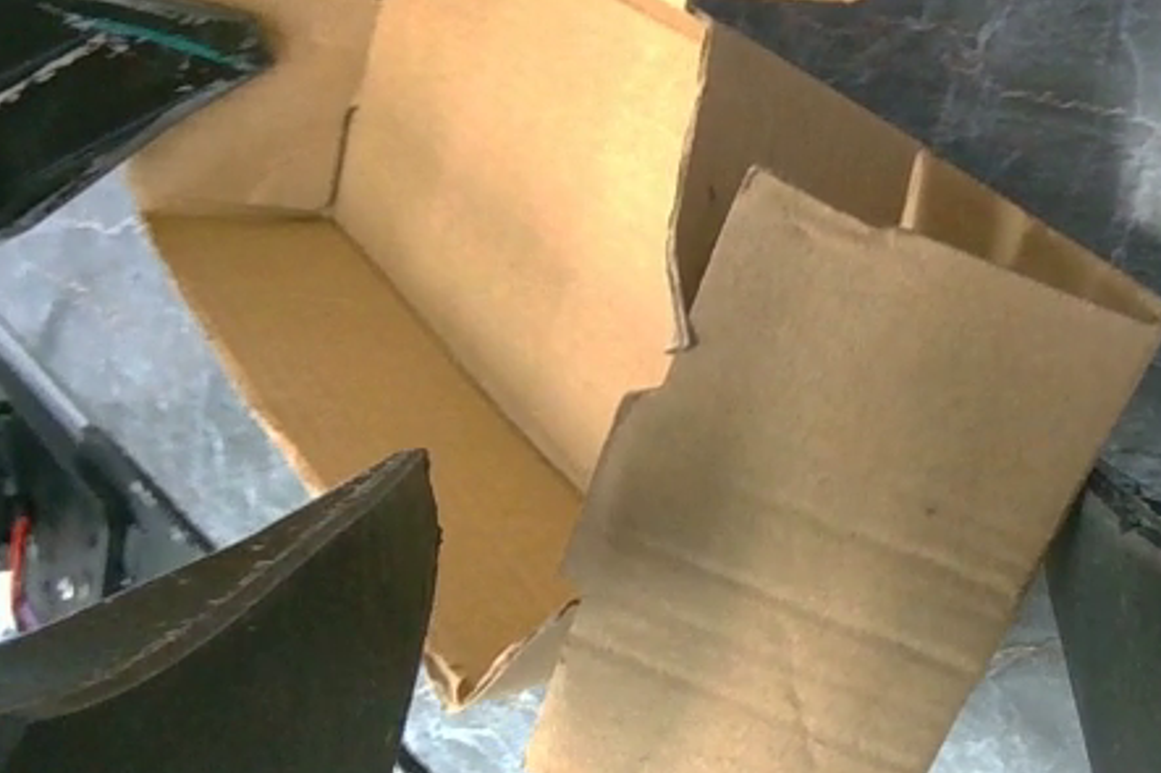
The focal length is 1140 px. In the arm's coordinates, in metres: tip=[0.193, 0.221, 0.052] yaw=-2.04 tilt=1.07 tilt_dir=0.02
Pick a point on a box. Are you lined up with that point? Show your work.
Box: pixel (556, 252)
Spot straight below the gripper: (737, 474)
Gap right in the image ≈ -0.078 m
Gap up in the image ≈ 0.035 m
Image right, in the arm's axes = (cos(yaw), sin(yaw)) = (cos(-2.04), sin(-2.04)) = (-0.452, -0.892)
Image up, in the arm's axes = (-sin(yaw), cos(yaw)) = (0.892, -0.452)
Move = gap right · image right + gap up · image up = -0.078 · (-0.452, -0.892) + 0.035 · (0.892, -0.452) = (0.066, 0.054) m
New position = tip + move = (0.193, 0.221) + (0.066, 0.054) = (0.259, 0.275) m
Length of the move = √(0.066² + 0.054²) = 0.085 m
Lined up (within 0.02 m)? 0.085 ≥ 0.02, so no
